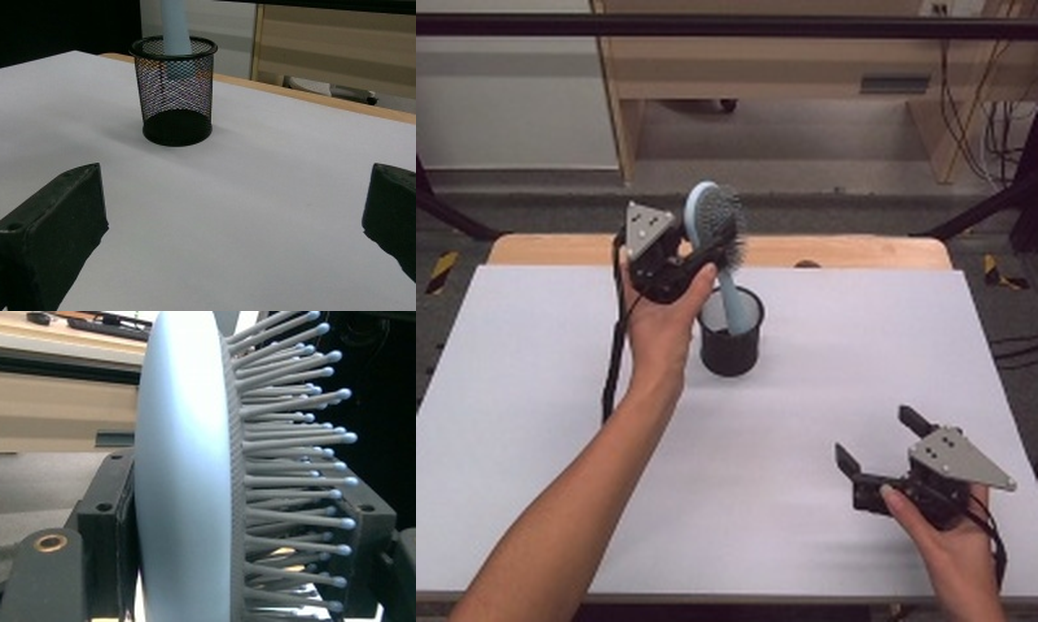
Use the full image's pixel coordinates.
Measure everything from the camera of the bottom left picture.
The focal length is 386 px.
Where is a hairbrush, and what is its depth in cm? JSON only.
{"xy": [185, 499], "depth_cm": 7.1}
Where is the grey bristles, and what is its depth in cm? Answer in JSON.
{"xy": [290, 490], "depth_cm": 8.9}
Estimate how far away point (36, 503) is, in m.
1.634
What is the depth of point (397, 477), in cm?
119.9
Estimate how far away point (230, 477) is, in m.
0.071
